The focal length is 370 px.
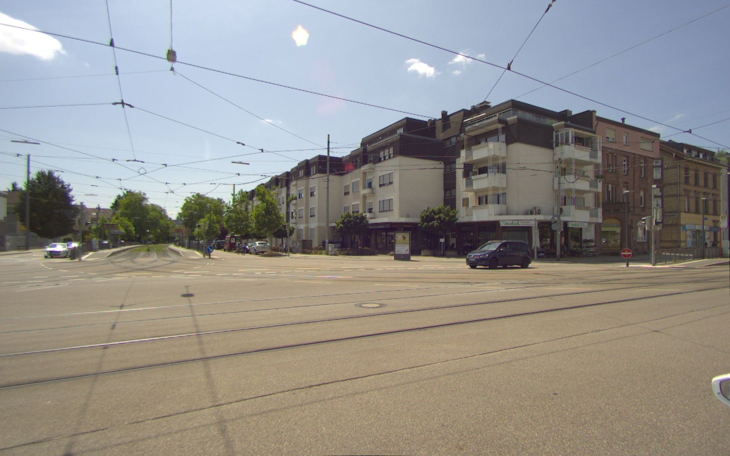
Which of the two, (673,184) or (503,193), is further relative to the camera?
(673,184)

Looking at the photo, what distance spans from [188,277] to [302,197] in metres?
41.1

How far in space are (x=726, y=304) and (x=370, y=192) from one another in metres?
37.2

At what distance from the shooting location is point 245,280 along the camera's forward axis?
40.4ft

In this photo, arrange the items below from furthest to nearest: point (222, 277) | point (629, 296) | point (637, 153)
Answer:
point (637, 153) > point (222, 277) > point (629, 296)

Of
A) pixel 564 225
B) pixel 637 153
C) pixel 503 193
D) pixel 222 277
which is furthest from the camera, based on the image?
pixel 637 153

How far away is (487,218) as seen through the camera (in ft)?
120

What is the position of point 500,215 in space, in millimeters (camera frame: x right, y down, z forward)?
(11936, -1356, 33670)

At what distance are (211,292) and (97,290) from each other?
2.84 meters

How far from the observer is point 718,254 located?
32.1m

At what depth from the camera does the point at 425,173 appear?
41.4m

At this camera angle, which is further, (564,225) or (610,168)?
(610,168)

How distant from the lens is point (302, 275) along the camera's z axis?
14124 mm

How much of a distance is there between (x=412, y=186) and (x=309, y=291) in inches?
1249

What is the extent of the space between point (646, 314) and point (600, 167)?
39.7 meters

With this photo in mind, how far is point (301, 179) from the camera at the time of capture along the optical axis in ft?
176

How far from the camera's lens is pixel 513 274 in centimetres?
1591

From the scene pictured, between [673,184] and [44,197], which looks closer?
[673,184]

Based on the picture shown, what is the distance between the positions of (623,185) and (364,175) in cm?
3008

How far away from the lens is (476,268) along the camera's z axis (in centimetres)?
1895

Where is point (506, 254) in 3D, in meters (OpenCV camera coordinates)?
(8.10, 1.34, 21.89)

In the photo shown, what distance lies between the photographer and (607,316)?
7.16m

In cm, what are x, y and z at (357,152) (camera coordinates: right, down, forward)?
(-120, -922, 4603)
